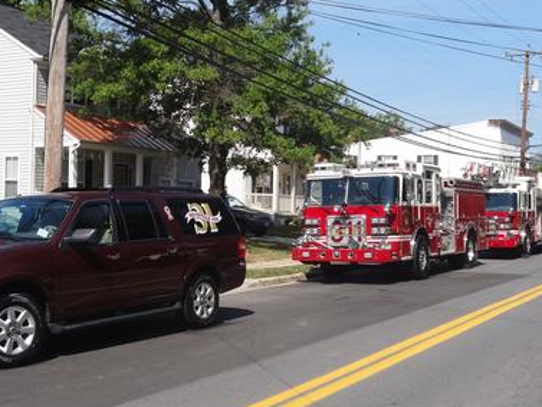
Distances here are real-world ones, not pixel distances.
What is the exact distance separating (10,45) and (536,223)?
2035 centimetres

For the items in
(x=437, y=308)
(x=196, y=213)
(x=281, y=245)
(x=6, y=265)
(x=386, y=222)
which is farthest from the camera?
(x=281, y=245)

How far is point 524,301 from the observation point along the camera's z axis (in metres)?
14.6

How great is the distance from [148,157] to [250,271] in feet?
43.8

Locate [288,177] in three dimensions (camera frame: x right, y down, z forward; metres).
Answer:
(1.04, -1.56, 48.61)

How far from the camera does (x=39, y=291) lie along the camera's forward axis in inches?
339

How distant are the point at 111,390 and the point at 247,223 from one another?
24.9m

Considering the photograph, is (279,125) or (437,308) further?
(279,125)

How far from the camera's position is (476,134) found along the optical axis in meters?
80.2

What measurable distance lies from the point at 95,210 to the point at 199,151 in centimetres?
1907

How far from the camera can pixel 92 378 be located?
7.76 m

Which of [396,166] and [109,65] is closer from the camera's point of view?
[396,166]

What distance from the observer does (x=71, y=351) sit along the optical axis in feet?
30.4

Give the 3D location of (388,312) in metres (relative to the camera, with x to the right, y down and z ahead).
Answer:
(1.89, 1.75, 12.89)

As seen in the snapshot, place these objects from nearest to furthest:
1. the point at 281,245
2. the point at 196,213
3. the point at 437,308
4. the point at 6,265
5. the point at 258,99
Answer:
the point at 6,265
the point at 196,213
the point at 437,308
the point at 258,99
the point at 281,245

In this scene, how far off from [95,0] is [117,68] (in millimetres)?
8564

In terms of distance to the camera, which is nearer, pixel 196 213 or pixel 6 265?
pixel 6 265

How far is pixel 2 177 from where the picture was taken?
2840cm

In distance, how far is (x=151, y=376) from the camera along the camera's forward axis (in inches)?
311

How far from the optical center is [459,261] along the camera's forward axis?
24.4 meters

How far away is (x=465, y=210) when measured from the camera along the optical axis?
74.4 feet

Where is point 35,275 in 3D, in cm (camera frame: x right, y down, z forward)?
(-250, 76, 847)

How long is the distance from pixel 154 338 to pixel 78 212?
1.98 metres
